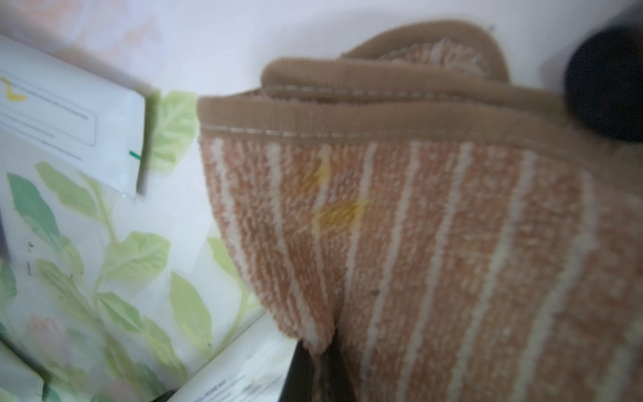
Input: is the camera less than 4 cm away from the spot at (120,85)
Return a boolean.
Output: false
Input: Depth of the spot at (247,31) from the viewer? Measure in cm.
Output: Estimated at 8.6 cm.
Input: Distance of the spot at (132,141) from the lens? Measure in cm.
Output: The depth is 10.5 cm.
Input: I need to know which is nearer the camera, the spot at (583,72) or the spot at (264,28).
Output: Closer: the spot at (583,72)
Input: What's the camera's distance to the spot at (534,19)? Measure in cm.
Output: It's roughly 6.4 cm from the lens.
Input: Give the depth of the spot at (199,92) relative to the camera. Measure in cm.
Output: Close to 9.7 cm.
